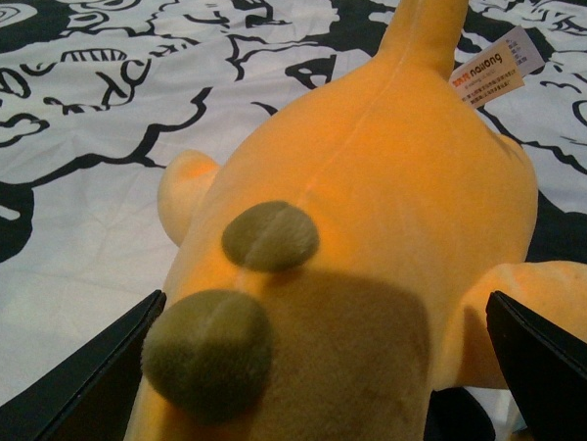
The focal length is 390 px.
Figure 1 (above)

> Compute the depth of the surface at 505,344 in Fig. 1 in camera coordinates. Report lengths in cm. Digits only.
9.2
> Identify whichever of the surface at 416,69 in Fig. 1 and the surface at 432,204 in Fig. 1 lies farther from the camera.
surface at 416,69 in Fig. 1
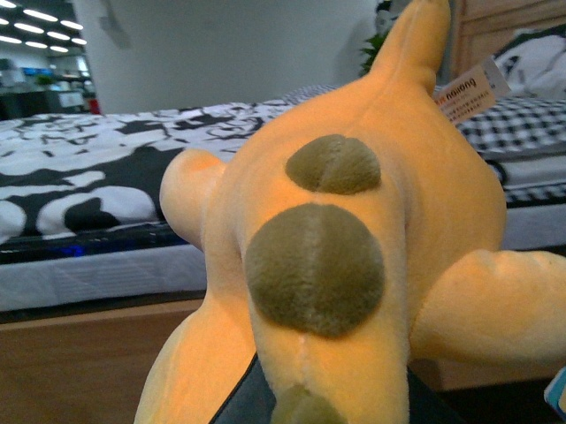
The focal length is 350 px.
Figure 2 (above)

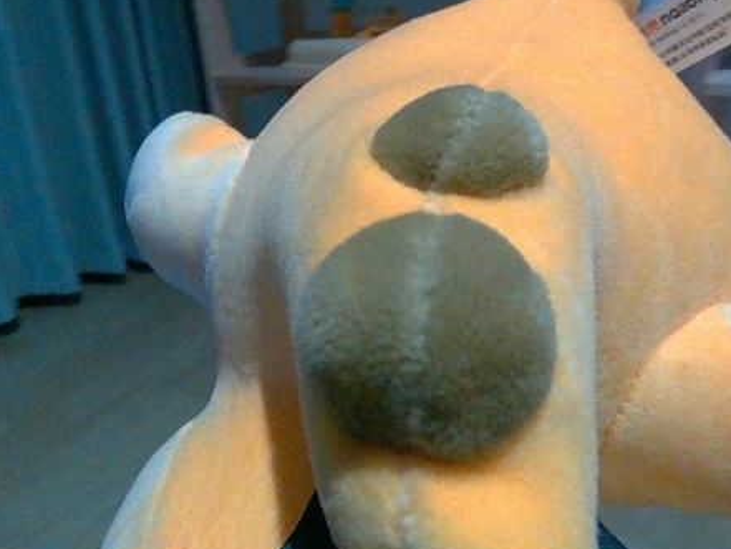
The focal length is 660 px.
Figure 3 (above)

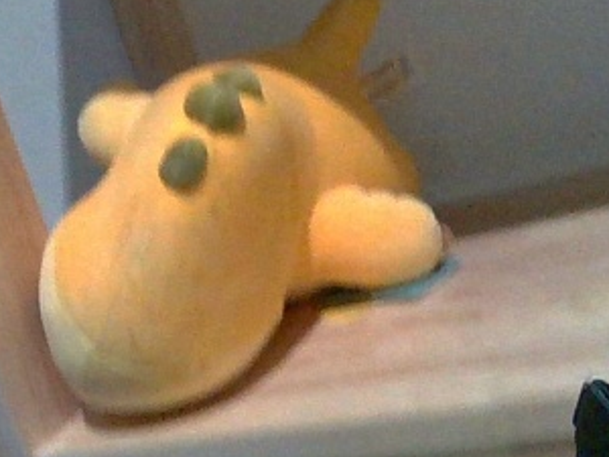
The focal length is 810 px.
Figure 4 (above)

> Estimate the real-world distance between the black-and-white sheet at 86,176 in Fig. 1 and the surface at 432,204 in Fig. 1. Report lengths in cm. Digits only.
27.3
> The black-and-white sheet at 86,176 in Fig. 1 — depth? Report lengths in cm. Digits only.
29.7
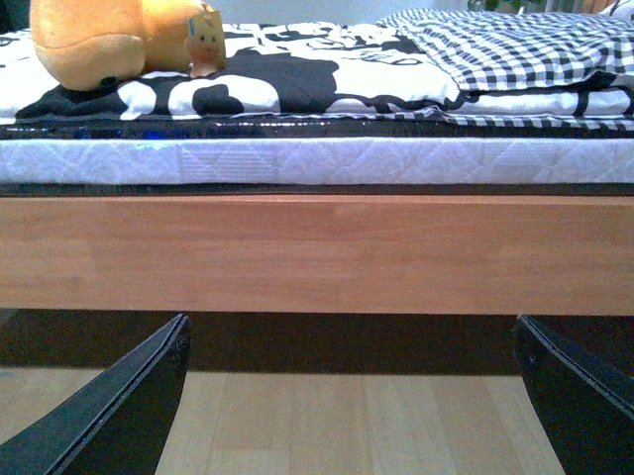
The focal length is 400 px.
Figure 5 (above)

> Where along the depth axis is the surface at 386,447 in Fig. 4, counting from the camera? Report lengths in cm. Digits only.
27.9
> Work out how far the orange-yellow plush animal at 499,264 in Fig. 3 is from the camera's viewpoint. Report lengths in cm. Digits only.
6.4
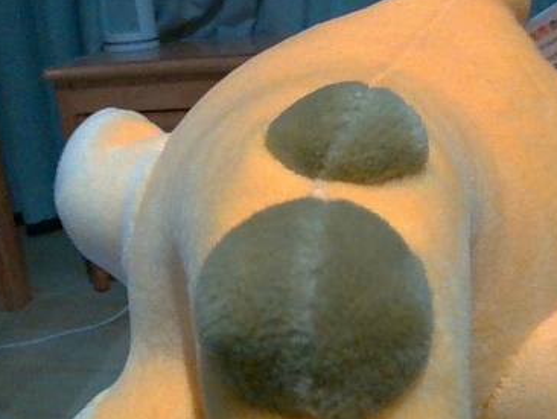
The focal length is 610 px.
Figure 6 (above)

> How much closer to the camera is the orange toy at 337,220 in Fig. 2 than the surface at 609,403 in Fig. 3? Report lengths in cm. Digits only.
4.7
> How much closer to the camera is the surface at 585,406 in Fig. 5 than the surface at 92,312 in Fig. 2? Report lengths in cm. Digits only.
28.7
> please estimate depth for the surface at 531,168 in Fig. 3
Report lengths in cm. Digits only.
6.9
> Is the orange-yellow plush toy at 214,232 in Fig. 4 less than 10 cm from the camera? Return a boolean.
False
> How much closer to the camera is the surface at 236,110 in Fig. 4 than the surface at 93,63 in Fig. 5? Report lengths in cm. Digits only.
13.3
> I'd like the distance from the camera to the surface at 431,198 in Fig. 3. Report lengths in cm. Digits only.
6.7
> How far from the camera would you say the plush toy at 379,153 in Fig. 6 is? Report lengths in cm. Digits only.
7.0
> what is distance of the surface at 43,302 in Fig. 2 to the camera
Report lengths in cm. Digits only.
38.7
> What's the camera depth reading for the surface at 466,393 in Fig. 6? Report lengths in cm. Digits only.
6.7
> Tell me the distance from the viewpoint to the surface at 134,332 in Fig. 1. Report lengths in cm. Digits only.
8.0
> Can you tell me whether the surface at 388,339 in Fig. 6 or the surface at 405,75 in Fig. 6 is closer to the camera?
surface at 388,339 in Fig. 6
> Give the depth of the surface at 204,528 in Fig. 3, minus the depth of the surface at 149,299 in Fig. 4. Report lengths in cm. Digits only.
-18.6
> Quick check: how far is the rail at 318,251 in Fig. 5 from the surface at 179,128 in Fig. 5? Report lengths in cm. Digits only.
21.3
